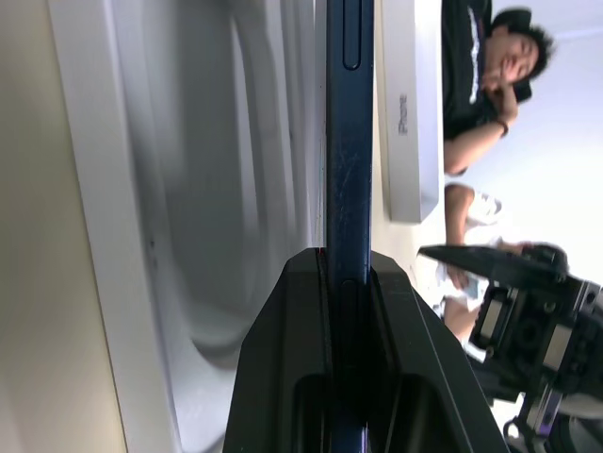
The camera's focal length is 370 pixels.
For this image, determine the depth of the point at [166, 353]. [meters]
0.105
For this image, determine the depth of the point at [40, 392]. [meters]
0.082
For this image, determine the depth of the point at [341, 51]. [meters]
0.072
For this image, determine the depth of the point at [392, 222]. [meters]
0.321
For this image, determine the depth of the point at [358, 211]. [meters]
0.073
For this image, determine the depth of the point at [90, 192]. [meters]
0.087
